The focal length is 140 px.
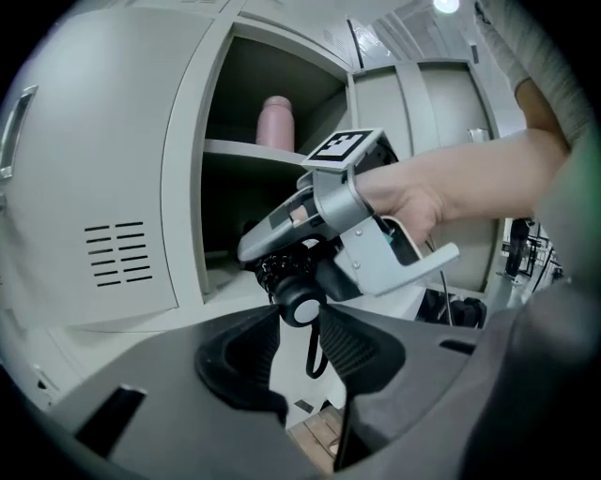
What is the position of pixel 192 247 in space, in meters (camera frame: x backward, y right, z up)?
(-0.126, -0.111, -0.009)

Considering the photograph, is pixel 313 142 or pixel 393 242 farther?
pixel 313 142

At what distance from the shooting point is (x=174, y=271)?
11.7 centimetres

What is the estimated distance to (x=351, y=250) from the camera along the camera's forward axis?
108 millimetres

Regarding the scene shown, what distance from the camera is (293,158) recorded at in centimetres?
22.4

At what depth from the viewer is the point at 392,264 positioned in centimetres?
9.0

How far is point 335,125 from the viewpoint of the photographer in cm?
30.7

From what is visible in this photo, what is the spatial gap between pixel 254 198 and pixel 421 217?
54.0 cm

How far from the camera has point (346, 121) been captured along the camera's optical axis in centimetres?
27.3

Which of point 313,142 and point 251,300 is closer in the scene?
point 251,300

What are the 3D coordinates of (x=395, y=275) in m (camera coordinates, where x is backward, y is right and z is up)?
(-0.086, 0.067, -0.026)

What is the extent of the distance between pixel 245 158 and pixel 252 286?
0.20 metres

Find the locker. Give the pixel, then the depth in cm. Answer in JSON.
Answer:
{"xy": [183, 187], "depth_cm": 11.1}

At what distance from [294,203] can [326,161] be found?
50mm

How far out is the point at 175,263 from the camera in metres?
0.12

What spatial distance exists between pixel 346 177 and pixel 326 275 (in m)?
0.10

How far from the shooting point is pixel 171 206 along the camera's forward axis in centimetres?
10.7

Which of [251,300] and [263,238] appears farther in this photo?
[251,300]
